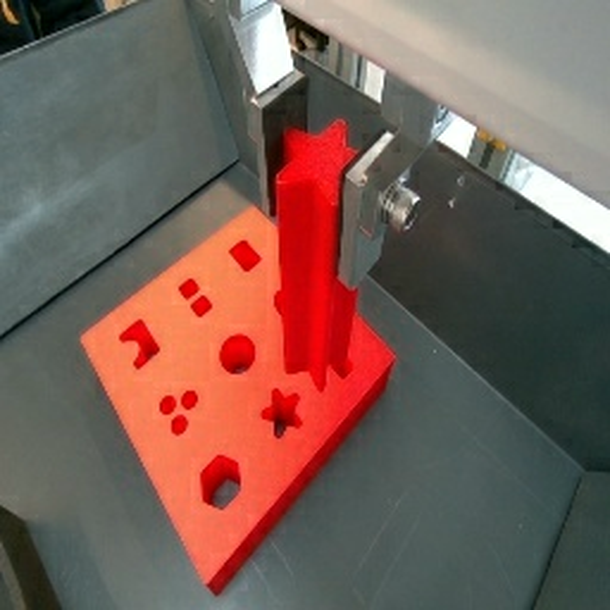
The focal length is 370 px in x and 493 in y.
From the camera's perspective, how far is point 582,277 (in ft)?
1.005

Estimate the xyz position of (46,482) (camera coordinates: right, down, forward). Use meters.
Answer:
(-0.244, 0.130, 0.357)

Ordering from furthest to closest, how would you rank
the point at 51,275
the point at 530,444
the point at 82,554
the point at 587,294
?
the point at 51,275 > the point at 530,444 > the point at 82,554 > the point at 587,294

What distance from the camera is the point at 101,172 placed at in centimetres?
48.5

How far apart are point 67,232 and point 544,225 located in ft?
1.712

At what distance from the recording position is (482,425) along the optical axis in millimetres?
394

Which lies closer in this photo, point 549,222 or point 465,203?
point 549,222

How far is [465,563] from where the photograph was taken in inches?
13.10

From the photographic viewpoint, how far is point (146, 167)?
1.692ft

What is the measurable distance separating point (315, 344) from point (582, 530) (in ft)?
1.037

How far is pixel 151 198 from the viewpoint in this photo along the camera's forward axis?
0.520 meters

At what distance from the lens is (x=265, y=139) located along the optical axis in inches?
5.09

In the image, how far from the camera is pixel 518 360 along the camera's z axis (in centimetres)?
38.0

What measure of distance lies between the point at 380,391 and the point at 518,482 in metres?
0.149

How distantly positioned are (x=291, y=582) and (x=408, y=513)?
0.391 feet

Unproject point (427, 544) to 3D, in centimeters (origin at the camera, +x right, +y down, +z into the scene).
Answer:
(11.9, 16.6, 34.0)

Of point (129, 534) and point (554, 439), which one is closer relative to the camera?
point (129, 534)

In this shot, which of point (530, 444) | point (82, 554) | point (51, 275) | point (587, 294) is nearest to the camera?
point (587, 294)

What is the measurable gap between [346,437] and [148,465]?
0.191 metres

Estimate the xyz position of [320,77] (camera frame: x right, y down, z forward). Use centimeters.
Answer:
(2.6, -20.1, 43.6)

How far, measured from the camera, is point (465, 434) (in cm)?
38.9

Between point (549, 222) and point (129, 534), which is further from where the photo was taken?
point (129, 534)

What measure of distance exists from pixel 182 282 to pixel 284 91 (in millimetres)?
314
